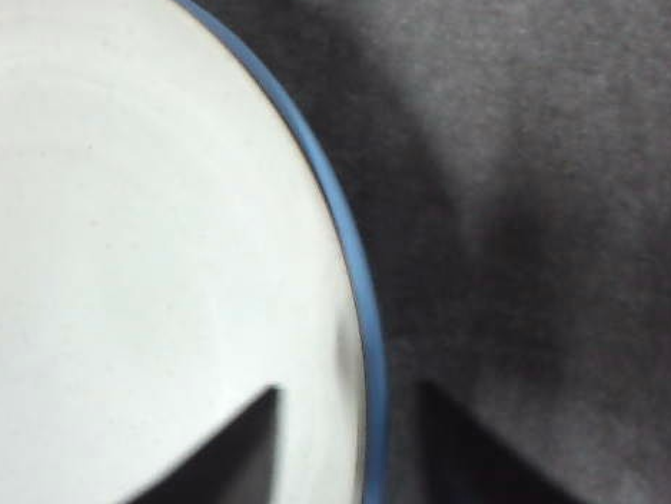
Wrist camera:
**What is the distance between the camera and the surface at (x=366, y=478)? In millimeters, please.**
The distance from the camera to the surface at (x=366, y=478) is 114 mm.

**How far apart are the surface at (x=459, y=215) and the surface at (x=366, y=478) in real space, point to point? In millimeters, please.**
The real-world distance between the surface at (x=459, y=215) and the surface at (x=366, y=478) is approximately 58 mm.

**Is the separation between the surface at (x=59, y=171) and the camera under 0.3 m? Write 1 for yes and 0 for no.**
1

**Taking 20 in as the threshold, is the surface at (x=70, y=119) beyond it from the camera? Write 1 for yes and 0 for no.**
0

